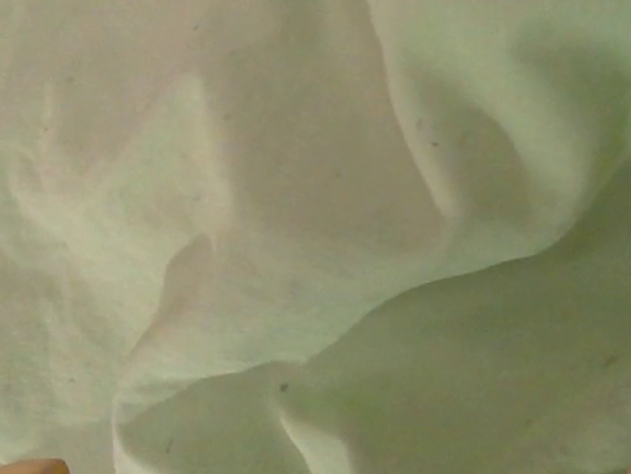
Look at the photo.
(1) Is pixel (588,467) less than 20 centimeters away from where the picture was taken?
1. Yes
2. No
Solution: 1
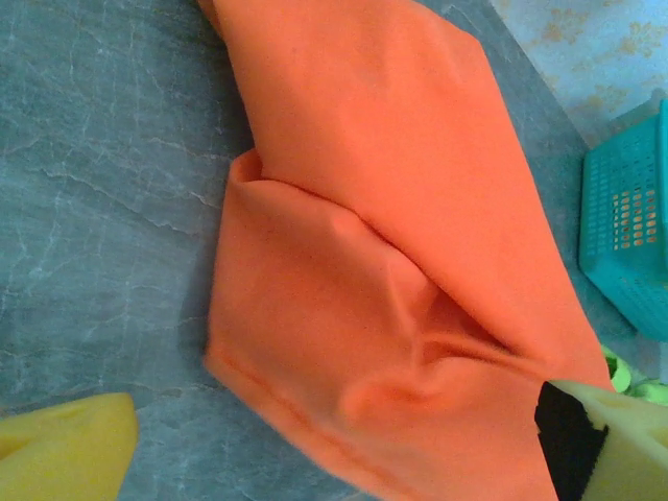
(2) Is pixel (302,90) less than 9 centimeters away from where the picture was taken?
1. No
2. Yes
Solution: 1
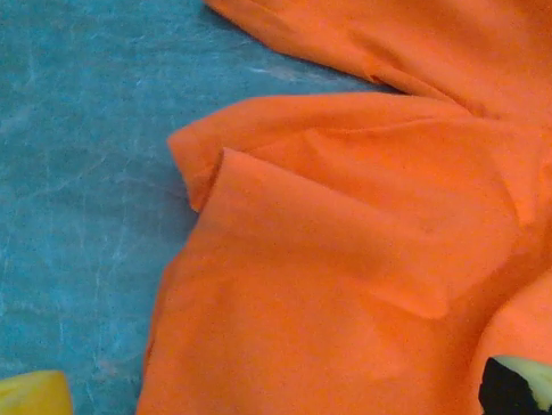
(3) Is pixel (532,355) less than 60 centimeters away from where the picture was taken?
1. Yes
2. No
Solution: 1
